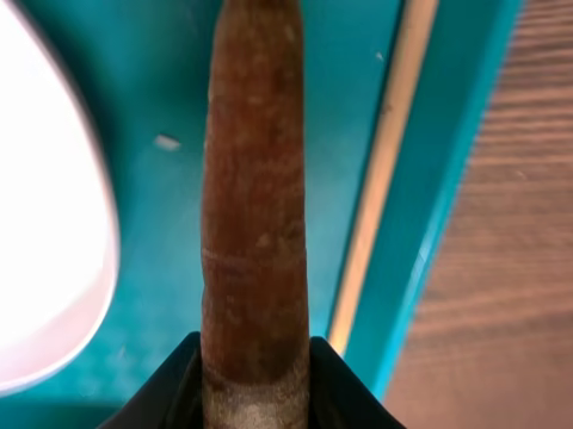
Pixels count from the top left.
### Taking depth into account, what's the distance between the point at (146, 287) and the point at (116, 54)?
The distance from the point at (146, 287) to the point at (116, 54) is 8.5 centimeters.

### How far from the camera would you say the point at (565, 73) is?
The z-distance from the camera to the point at (565, 73) is 11.6 centimeters.

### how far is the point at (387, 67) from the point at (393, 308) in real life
The actual distance between the point at (393, 308) and the point at (387, 67) is close to 8.2 centimeters.

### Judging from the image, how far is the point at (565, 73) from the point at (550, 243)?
Measured point to point, the point at (565, 73) and the point at (550, 243) are 6.3 centimeters apart.

